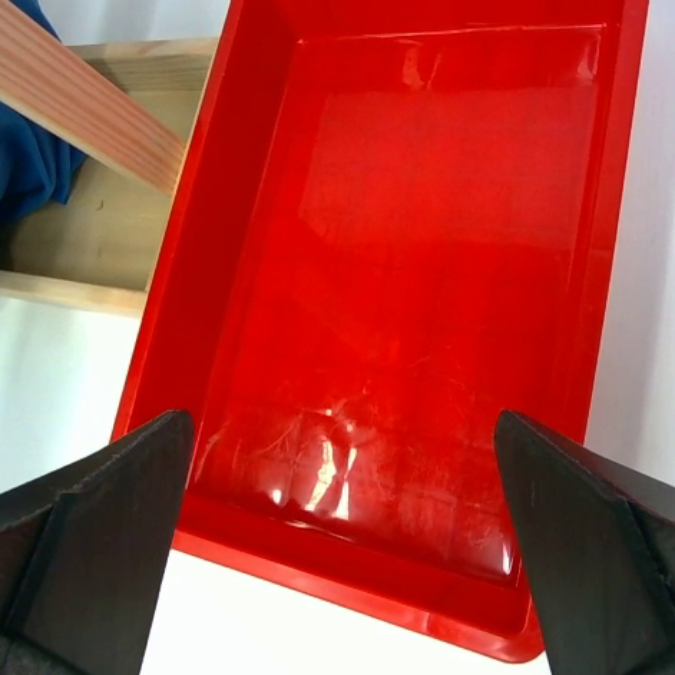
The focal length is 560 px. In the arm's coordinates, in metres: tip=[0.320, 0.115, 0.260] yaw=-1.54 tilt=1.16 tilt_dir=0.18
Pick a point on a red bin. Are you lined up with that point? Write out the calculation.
Red bin: at (242, 258)
Going straight down, the gripper lands at: (469, 468)
Error right in the image ~ -0.171 m
Error up in the image ~ 0.172 m
Image right, in the arm's axes = (cos(yaw), sin(yaw)) = (cos(-1.54), sin(-1.54)) = (0.031, -1.000)
Image up, in the arm's axes = (-sin(yaw), cos(yaw)) = (1.000, 0.031)
Move = error right * image right + error up * image up = -0.171 * (0.031, -1.000) + 0.172 * (1.000, 0.031) = (0.167, 0.176) m
Target = tip + move = (0.320, 0.115) + (0.167, 0.176) = (0.487, 0.291) m
Distance to move = sqrt(0.167**2 + 0.176**2) = 0.243 m
Lined up (within 0.02 m)? 0.243 >= 0.02, so no
